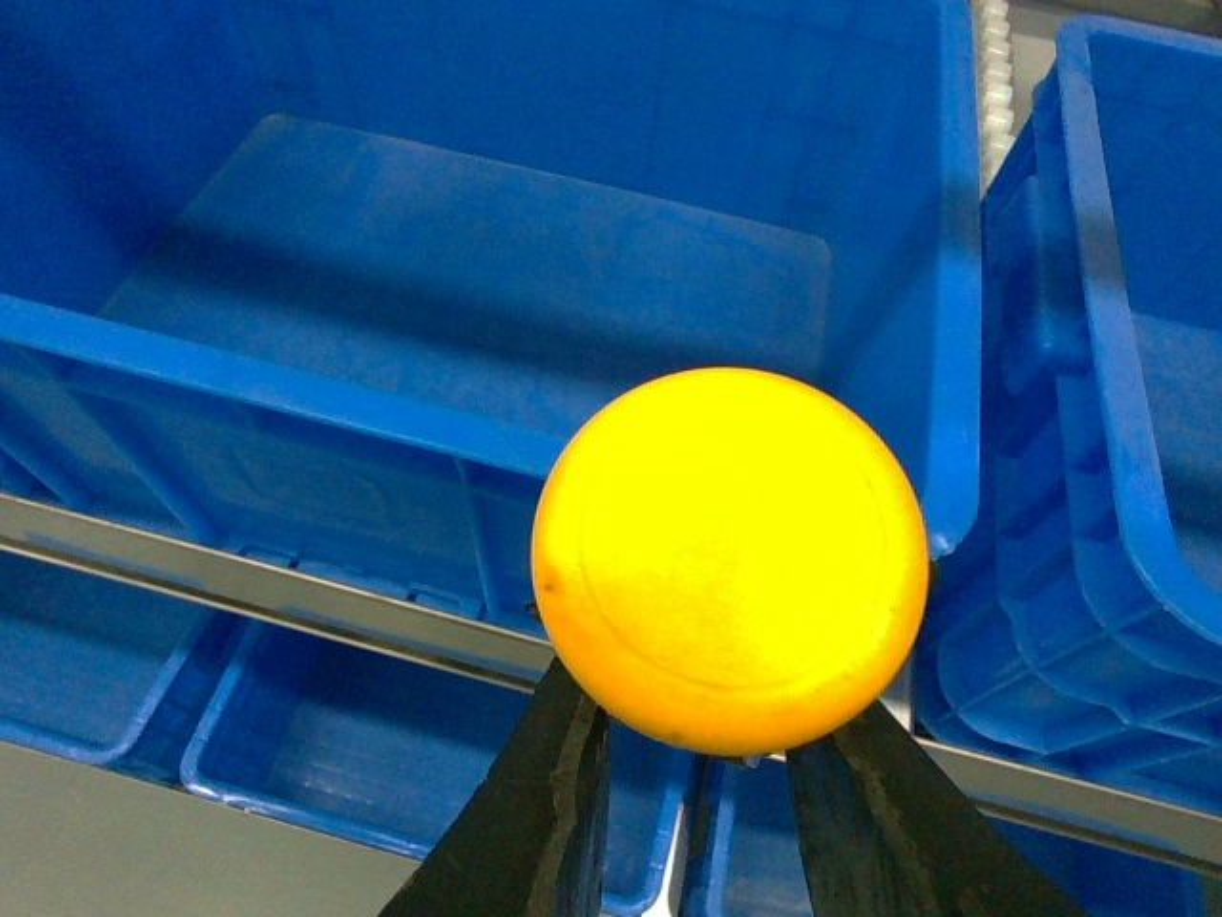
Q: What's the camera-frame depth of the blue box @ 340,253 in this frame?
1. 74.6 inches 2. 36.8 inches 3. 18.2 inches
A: 3. 18.2 inches
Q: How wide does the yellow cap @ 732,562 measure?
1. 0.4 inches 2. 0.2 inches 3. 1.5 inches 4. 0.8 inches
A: 3. 1.5 inches
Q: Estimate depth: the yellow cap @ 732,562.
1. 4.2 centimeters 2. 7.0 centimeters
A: 2. 7.0 centimeters
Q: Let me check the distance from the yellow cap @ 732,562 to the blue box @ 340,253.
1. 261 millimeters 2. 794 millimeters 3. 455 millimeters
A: 3. 455 millimeters
